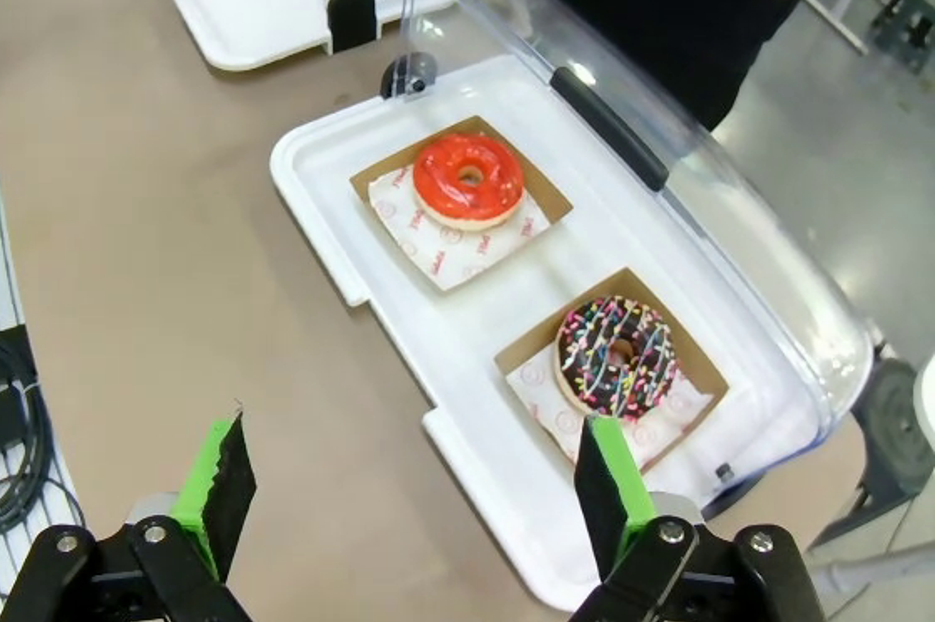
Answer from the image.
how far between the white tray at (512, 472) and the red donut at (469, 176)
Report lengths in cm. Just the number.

24.0

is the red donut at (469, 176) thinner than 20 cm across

Yes.

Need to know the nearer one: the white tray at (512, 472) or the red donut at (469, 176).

white tray

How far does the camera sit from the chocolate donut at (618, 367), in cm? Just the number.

41.2

